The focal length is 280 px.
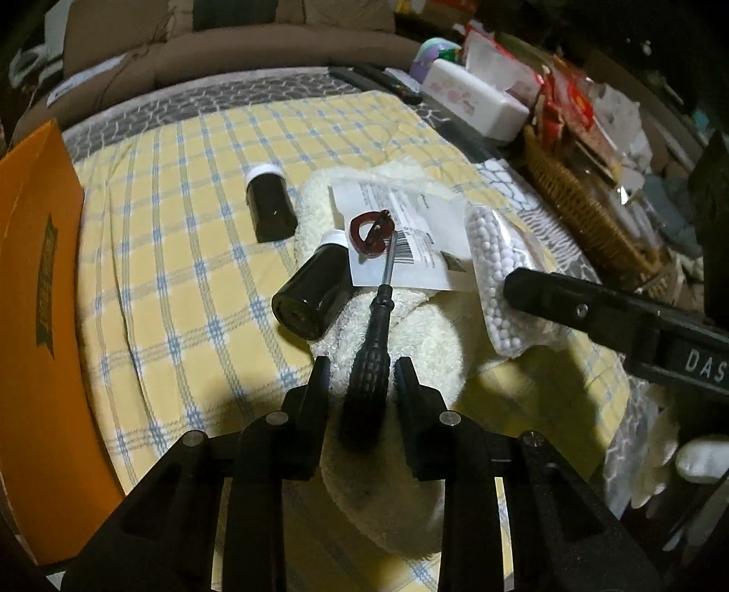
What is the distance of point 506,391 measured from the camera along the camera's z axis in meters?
0.168

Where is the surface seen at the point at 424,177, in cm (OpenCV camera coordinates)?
(6.2, -11.6, 25.7)

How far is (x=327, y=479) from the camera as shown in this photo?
106 mm

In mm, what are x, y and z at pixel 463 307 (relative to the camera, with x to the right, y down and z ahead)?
(59, 8, 157)

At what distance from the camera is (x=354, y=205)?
0.164m

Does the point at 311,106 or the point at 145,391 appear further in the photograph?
the point at 311,106

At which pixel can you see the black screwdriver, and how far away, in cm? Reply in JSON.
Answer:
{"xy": [369, 372], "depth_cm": 11.1}

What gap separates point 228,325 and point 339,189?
0.357ft

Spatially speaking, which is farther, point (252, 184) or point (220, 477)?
point (252, 184)

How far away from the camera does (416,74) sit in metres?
0.451

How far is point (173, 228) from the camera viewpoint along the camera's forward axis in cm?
17.1

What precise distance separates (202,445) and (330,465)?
61 mm

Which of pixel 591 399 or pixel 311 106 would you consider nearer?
pixel 591 399

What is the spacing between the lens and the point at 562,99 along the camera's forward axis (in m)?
0.251

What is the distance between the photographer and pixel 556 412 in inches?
6.57

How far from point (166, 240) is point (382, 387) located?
0.177 meters

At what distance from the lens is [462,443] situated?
0.066 meters

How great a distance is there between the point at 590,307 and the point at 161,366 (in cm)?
20.6
